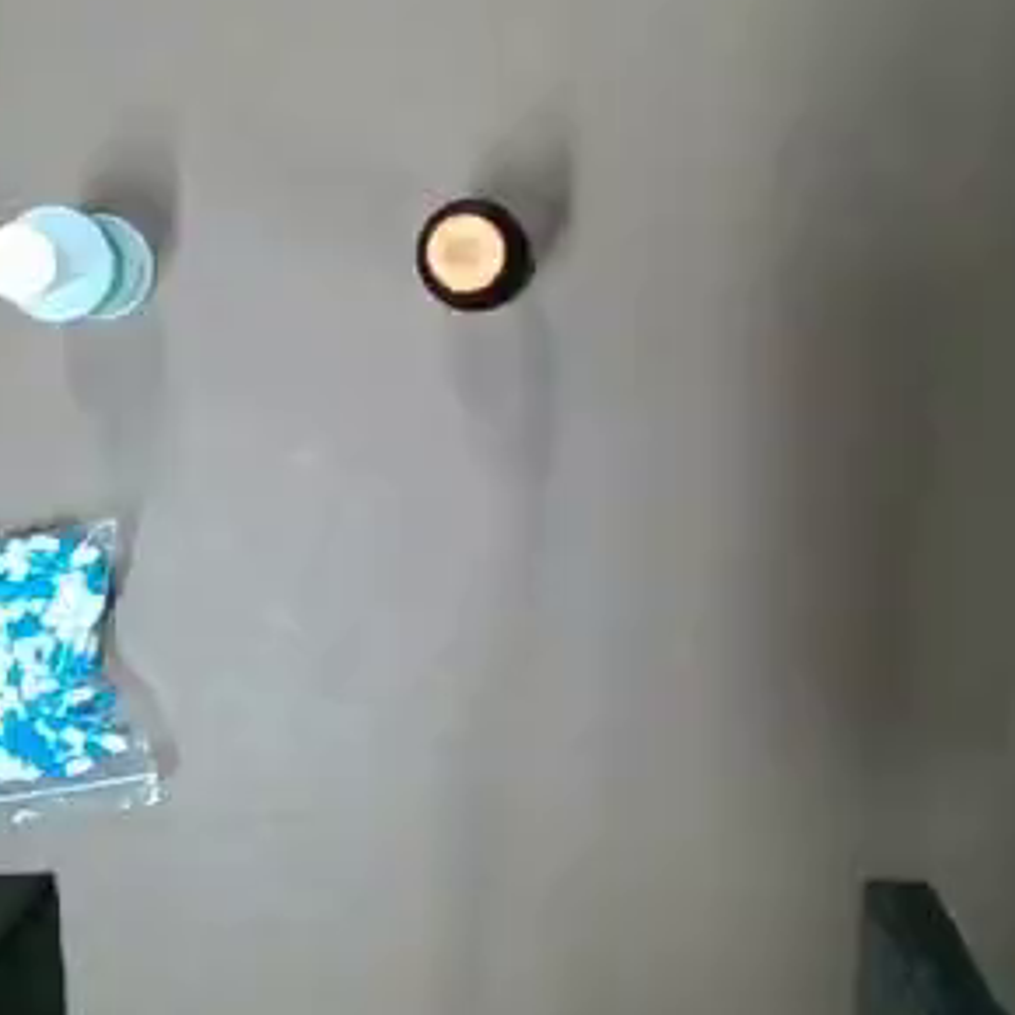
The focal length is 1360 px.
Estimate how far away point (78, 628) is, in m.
0.619
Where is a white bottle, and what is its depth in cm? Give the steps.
Pixel: (57, 264)
Opposite edges: (66, 208), (66, 320)
Size in pixels = 320 − 208 = 112 px
Actual size ≈ 4.4 cm
Distance = focal length × actual size ÷ size in pixels = 1360 × 4.4 ÷ 112 = 53.4 cm
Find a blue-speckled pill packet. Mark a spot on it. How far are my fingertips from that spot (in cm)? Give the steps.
Where the fingertips would meet: pixel (469, 901), depth ≈ 15.6 cm
Blue-speckled pill packet: pixel (40, 729), depth ≈ 62.6 cm
Forward = object depth − fingertip depth = 62.6 − 15.6 = 47.0 cm
Right of the fingertips ≈ -22.3 cm
Down from the fingertips ≈ 7.4 cm
Total distance = √(forward² + right² + down²) = √(47.0² + (-22.3)² + 7.4²) = 52.5 cm
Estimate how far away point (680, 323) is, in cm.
60.4
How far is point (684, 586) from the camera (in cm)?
61.7
